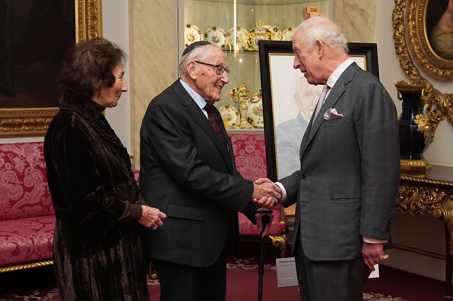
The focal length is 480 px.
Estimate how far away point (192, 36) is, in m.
5.34
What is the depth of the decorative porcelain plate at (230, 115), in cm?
553.5
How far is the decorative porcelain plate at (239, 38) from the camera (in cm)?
552.3
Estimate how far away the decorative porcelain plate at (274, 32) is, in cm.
552.3
